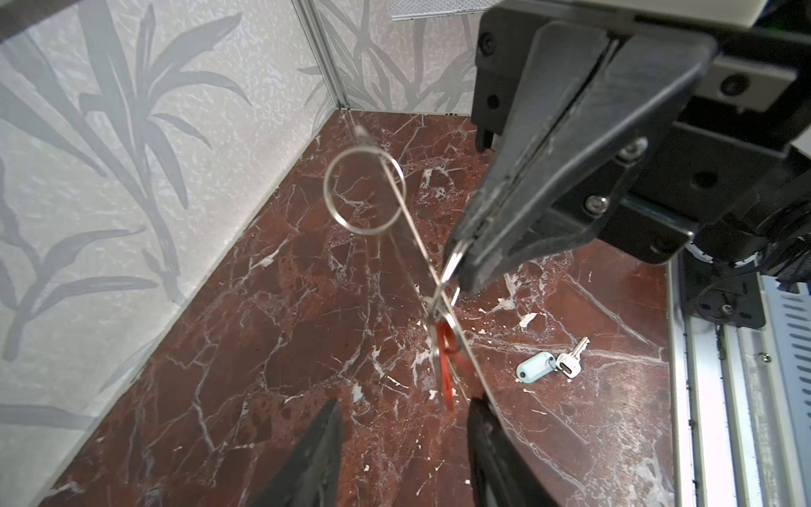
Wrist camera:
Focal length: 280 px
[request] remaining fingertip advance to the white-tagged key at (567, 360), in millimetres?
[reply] 187
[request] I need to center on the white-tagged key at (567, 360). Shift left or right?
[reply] right
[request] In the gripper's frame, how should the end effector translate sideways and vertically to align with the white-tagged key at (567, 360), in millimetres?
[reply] right by 199, down by 173
